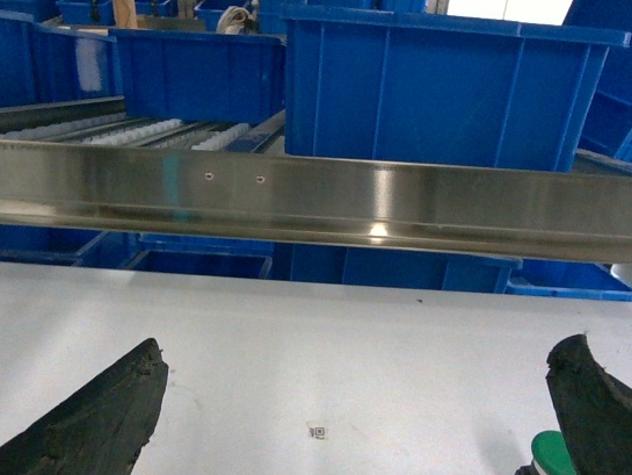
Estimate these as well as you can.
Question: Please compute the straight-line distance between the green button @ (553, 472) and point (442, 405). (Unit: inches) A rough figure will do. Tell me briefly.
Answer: Best guess: 5 inches.

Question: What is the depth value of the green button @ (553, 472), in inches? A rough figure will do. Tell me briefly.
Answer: 12 inches.

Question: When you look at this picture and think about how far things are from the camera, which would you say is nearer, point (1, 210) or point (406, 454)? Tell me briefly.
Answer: It's point (406, 454).

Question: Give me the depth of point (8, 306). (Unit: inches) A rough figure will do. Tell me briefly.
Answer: Point (8, 306) sits about 21 inches away.

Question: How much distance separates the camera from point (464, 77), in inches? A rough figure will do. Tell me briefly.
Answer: 19 inches or so.

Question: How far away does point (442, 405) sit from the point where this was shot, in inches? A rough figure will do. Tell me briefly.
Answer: 17 inches or so.

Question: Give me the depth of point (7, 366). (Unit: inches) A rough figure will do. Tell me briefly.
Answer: 18 inches or so.

